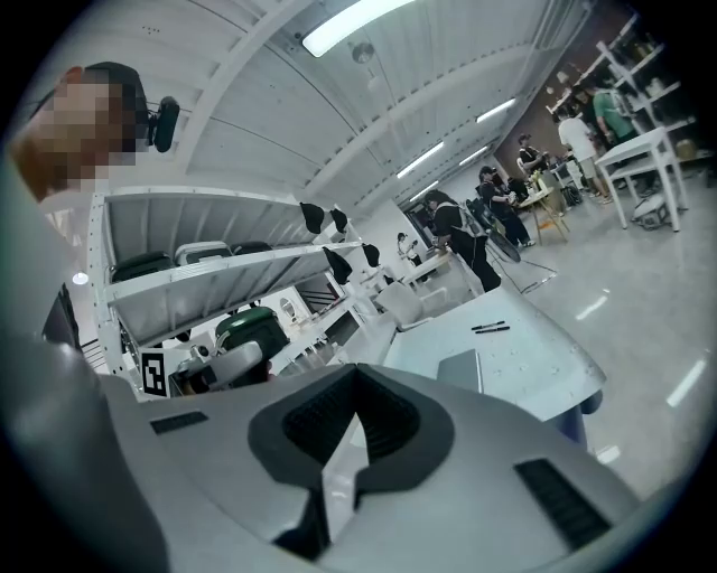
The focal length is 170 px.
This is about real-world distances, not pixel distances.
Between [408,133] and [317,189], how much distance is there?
207.5 centimetres

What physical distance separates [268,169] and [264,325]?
2111mm

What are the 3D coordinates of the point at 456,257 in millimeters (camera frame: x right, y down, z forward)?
(1239, -312, 1962)

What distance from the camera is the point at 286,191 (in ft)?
7.162

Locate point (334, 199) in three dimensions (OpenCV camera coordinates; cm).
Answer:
(-55.8, -188.0, 358.7)

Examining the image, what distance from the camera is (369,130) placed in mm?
1965

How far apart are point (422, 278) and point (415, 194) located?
9.859ft

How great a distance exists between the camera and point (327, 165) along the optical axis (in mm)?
2327

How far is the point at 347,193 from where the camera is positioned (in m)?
3.670

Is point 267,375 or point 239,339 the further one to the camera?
point 239,339

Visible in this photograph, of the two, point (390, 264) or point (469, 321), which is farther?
point (390, 264)

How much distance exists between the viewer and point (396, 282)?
5.816 feet

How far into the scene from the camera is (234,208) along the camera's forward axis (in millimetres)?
830

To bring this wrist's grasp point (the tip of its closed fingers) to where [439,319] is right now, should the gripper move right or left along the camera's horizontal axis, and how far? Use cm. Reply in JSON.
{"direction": "right", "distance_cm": 46.2}

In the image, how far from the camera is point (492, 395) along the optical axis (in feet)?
1.061

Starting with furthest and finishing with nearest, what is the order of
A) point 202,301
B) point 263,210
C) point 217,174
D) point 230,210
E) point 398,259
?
point 398,259 > point 217,174 > point 263,210 > point 230,210 > point 202,301

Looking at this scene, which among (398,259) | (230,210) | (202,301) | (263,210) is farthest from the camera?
(398,259)

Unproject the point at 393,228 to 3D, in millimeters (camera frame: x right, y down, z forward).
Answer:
(1138, -1759, 5325)

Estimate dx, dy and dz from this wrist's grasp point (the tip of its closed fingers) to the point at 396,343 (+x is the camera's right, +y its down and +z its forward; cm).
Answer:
(22.4, 30.2, 83.8)

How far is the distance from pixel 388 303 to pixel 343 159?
2.268 metres

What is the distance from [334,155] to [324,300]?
3.951 m

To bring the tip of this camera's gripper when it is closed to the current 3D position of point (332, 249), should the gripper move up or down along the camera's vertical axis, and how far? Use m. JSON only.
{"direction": "up", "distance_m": 0.303}

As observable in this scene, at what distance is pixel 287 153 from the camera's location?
1.734m

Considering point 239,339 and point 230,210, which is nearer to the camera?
point 239,339

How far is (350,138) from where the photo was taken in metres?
2.055

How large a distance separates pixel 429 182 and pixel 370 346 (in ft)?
19.889

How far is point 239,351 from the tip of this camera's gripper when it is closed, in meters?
0.128
